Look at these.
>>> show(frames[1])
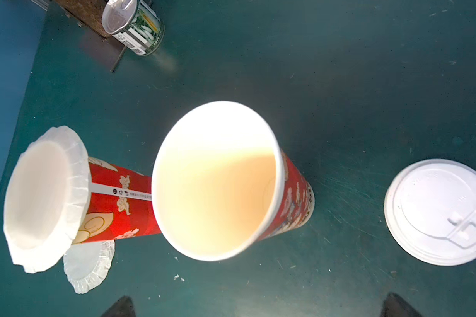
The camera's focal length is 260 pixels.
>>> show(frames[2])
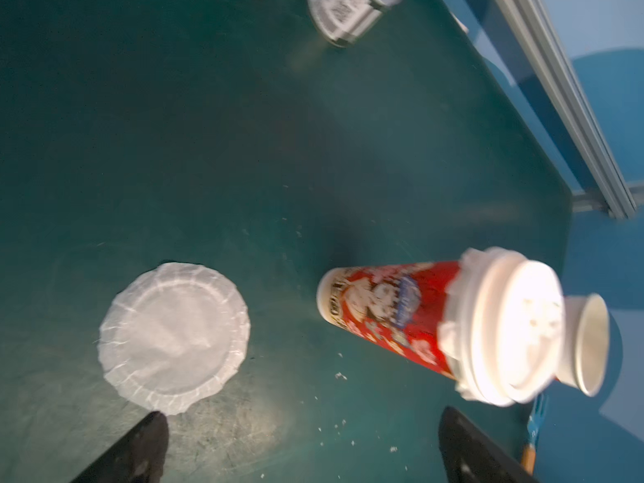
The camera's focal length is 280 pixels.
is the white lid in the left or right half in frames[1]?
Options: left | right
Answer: right
